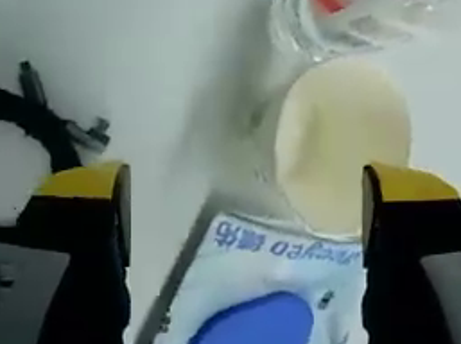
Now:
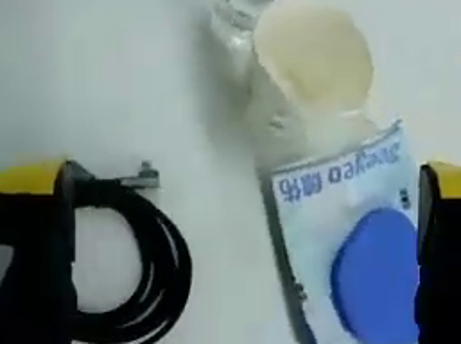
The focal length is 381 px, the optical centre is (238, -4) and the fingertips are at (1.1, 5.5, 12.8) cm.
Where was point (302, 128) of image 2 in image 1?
[280, 195]
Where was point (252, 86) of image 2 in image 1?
[262, 118]
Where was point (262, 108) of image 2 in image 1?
[253, 156]
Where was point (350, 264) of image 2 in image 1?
[230, 325]
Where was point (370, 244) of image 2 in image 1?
[262, 319]
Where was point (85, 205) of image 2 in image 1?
[4, 119]
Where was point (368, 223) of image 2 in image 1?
[274, 300]
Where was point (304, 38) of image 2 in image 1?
[347, 115]
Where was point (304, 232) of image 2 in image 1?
[209, 277]
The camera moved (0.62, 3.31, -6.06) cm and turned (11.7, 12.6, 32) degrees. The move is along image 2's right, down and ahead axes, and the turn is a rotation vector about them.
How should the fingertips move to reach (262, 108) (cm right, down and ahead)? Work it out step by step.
Match in image 1: (253, 156)
Lens distortion: noticeable, but triangulation still works here
Corrected for the turn = (253, 156) rotated by (-11.7, -12.6, -32) degrees = (284, 238)
Parallax in y = 238 - 108 = 130 px
Pixels from centre = 238 - (-4) = 242 px
Depth = (focal length * move down - pixels from centre * move ahead) / parallax = (381 * 3.31 - 242 * (-6.06)) / 130 = (1261.11 - (-1466.52)) / 130 = 2727.63 / 130 = 21.0 cm
Right of the camera ~ 1.4 cm
Down from the camera ~ 6.4 cm
From the fingertips = (right, down, depth) - fingertips = (1.4, 6.4, 21.0) - (1.1, 5.5, 12.8) = (0.3, 0.9, 8.2) cm
Would closing now pinch that exact spot? no
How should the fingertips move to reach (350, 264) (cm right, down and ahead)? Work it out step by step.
Match in image 1: (230, 325)
Lens distortion: too large to triangulate
Depth ~ 18.3 cm
Right of the camera ~ 6.9 cm
Down from the camera ~ 16.4 cm
From the fingertips = (right, down, depth) - fingertips = (6.9, 16.4, 18.3) - (1.1, 5.5, 12.8) = (5.8, 10.9, 5.5) cm
Would closing now pinch that exact spot? no
